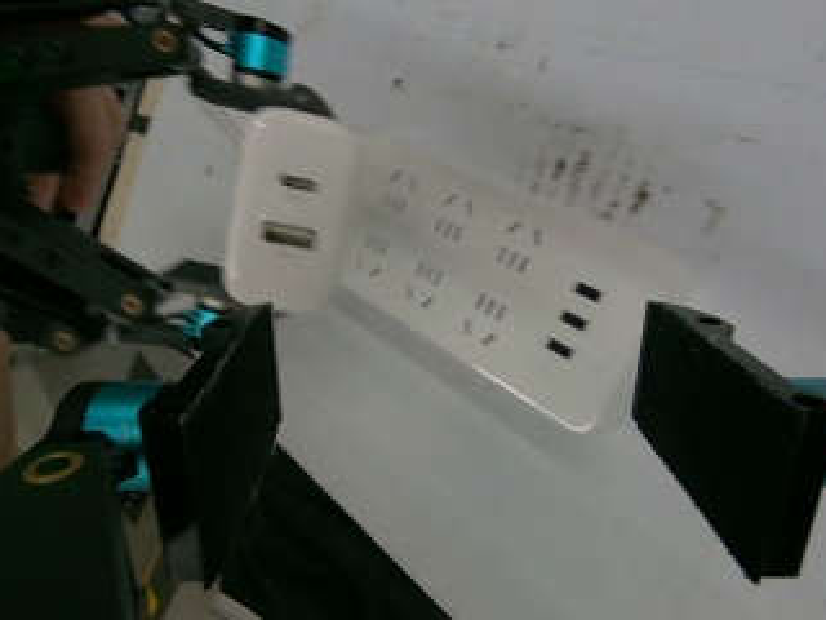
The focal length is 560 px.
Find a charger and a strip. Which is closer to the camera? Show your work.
Charger: pixel (282, 226), depth ≈ 13.5 cm
Strip: pixel (512, 311), depth ≈ 26.7 cm
Depths: 13.5 < 26.7
Answer: charger
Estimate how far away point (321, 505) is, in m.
0.496
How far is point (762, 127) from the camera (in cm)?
23.5
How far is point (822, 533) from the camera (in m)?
0.209
